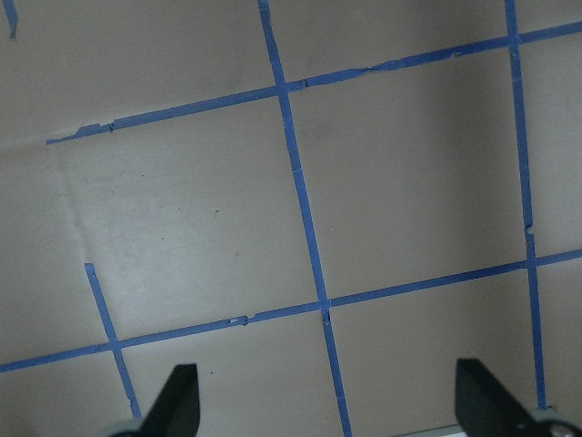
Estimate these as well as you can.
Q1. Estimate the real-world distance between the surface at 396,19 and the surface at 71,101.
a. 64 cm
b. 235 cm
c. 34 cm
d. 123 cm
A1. c

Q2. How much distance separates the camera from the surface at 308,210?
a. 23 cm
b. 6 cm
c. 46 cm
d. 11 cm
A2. c

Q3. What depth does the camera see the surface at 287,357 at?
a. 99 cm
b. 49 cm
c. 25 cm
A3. b

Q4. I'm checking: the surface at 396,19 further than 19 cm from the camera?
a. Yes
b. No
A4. a

